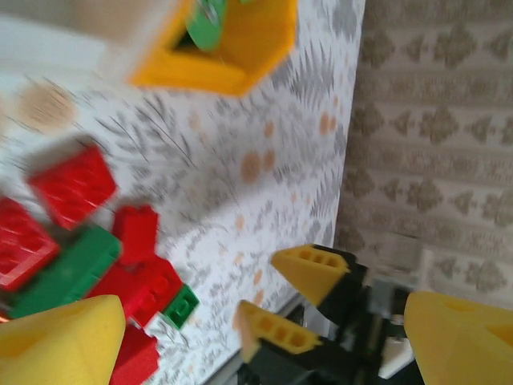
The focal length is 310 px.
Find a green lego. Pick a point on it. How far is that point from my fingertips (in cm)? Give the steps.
Where the fingertips would meet: pixel (265, 307), depth ≈ 9.4 cm
Green lego: pixel (184, 304), depth ≈ 28.4 cm
Ahead = object depth − fingertip depth = 28.4 − 9.4 = 19.0 cm
Right of the fingertips ≈ -7.0 cm
Down from the fingertips ≈ 6.7 cm
Straight-line distance = √(ahead² + right² + down²) = √(19.0² + (-7.0)² + 6.7²) = 21.3 cm
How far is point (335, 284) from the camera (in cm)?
25.2
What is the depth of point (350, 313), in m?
0.243
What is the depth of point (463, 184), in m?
0.591
